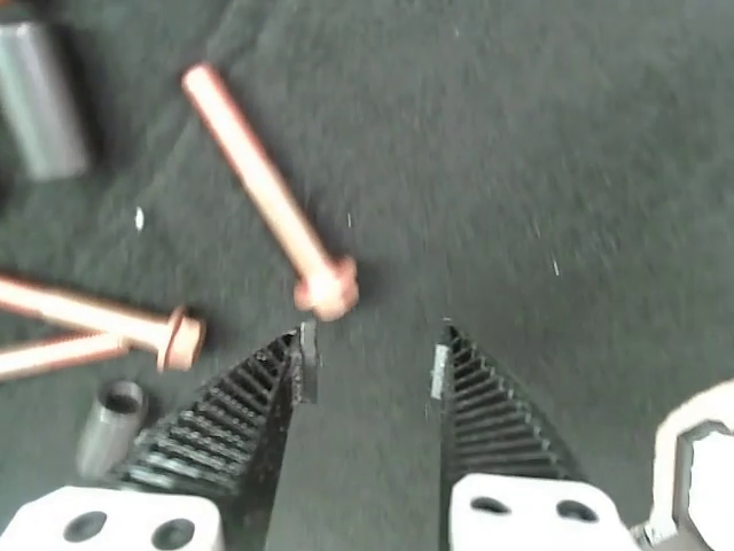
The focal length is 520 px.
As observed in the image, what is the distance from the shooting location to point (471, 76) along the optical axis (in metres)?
0.128

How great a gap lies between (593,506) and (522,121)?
0.302 feet

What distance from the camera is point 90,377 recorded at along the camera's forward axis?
0.177 meters

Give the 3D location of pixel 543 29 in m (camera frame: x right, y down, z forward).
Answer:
(0.044, -0.056, 0.123)

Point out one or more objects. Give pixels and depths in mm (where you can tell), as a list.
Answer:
- copper bolt (270, 189)
- black counter (551, 138): 135 mm

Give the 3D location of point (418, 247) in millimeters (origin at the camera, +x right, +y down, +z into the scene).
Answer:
(18, -6, 151)

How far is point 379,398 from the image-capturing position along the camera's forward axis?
0.585 ft

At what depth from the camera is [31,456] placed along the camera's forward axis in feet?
0.634

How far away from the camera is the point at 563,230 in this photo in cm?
14.6

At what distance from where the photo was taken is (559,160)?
0.137m

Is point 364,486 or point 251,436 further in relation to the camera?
point 364,486

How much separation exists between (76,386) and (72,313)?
0.033 metres

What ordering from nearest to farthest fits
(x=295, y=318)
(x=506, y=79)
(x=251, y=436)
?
(x=251, y=436) < (x=506, y=79) < (x=295, y=318)

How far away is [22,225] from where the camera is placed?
0.497ft

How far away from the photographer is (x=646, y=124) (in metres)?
0.133

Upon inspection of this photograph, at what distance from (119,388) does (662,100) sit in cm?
18.3

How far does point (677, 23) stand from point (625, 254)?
60 mm

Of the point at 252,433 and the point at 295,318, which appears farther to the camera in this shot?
the point at 295,318
